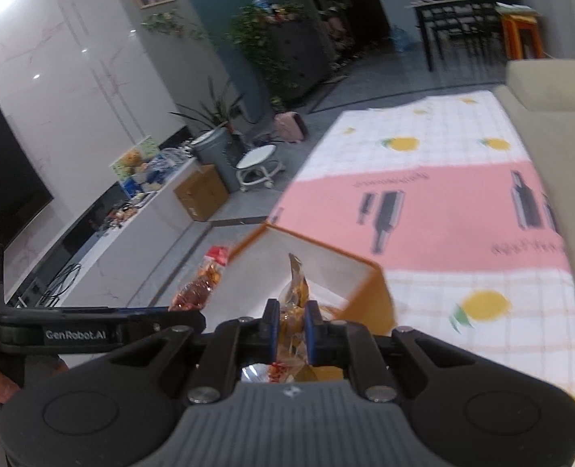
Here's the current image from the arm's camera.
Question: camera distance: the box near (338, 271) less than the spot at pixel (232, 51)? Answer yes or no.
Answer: Yes

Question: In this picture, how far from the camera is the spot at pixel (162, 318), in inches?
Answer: 6.6 in or so.

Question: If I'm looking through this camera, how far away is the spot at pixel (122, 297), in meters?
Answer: Roughly 1.447 m.

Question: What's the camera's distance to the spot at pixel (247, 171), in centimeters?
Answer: Around 184.3 cm.

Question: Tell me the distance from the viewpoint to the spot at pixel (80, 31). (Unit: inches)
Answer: Maybe 49.9 in.

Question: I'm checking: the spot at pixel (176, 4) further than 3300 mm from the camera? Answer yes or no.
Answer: No

